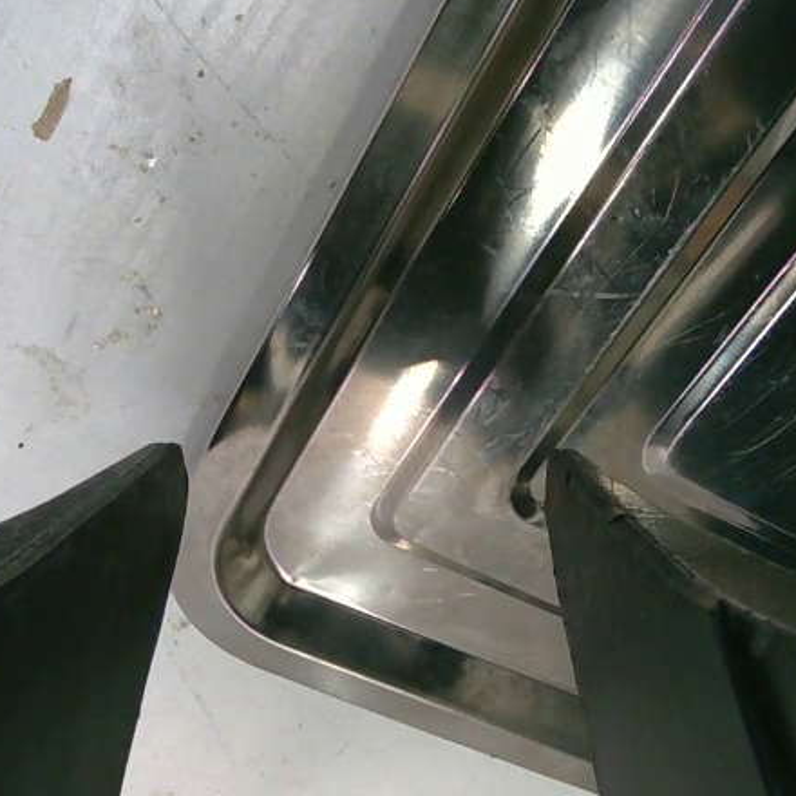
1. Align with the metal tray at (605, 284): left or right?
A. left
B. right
B
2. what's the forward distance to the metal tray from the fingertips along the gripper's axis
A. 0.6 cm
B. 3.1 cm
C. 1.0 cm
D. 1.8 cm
B
